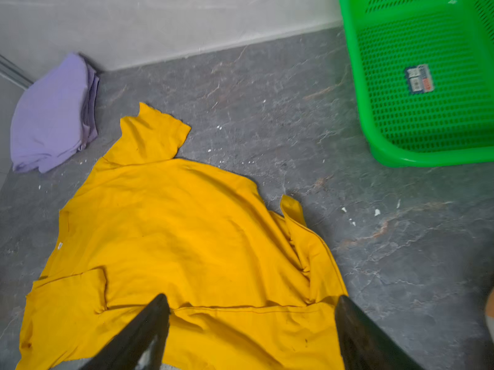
Q1. What direction, left or right, puts the gripper in line with the cloth at (169, 226)? Answer in JSON.
A1. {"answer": "left"}

Q2. Distance the end effector must still advance to come level with the cloth at (169, 226), in m? Answer in JSON.
A2. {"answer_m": 0.260}

